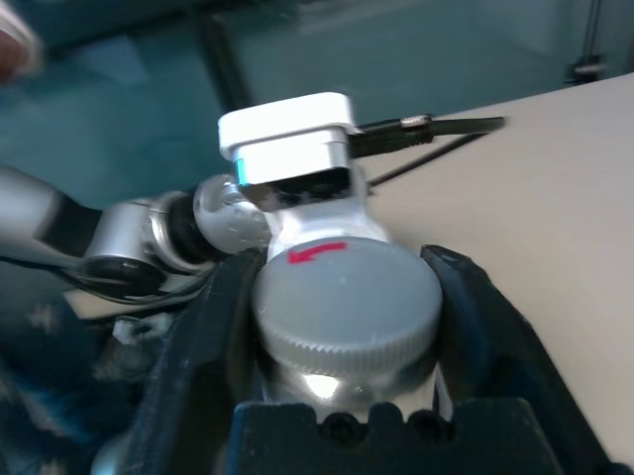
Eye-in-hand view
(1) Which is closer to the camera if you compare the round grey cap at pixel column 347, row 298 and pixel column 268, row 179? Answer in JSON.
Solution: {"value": "round grey cap at pixel column 347, row 298"}
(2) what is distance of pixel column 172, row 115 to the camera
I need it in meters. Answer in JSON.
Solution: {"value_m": 1.144}
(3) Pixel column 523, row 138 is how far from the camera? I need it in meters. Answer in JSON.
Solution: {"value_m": 0.537}
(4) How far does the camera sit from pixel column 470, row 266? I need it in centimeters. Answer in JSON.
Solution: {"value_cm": 10.7}
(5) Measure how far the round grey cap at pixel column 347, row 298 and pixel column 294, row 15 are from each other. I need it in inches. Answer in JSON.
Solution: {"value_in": 44.4}
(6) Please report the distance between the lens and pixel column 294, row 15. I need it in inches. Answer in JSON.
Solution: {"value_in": 41.3}
